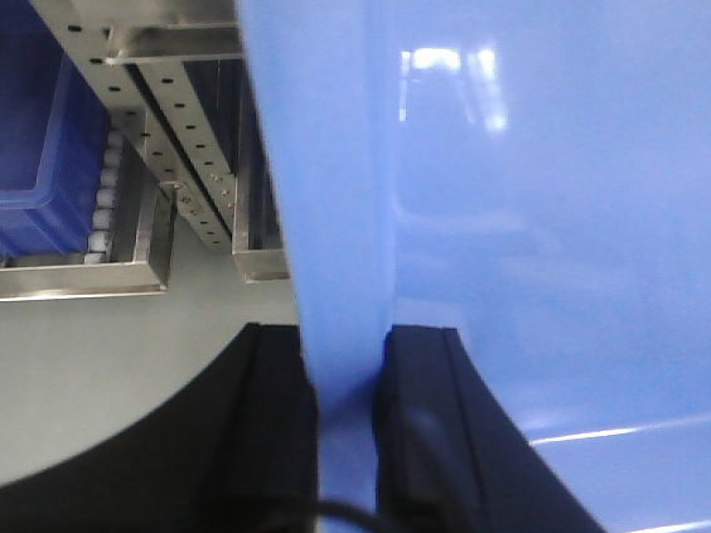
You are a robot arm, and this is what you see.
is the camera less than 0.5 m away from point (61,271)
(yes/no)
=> no
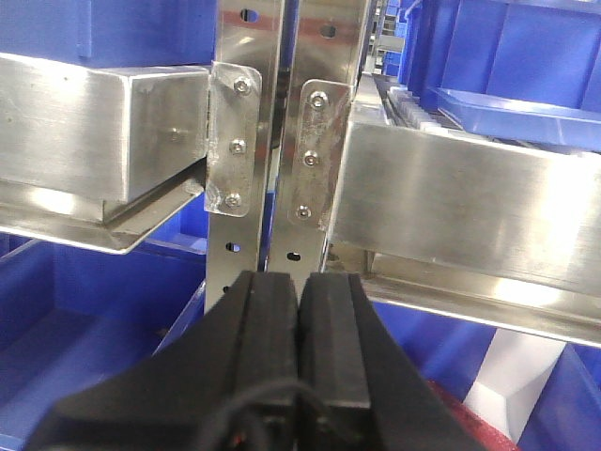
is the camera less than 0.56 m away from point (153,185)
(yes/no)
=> yes
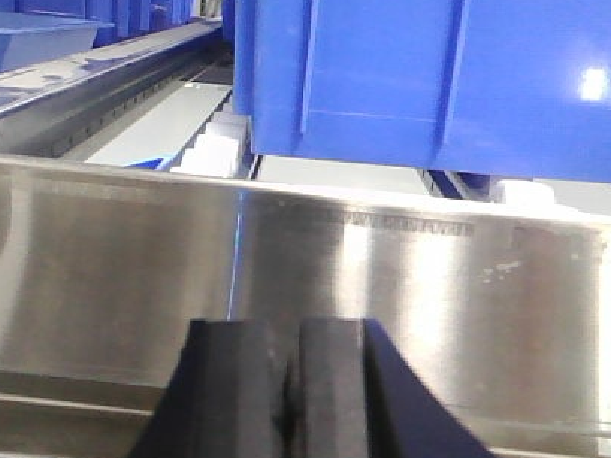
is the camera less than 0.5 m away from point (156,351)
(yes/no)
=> yes
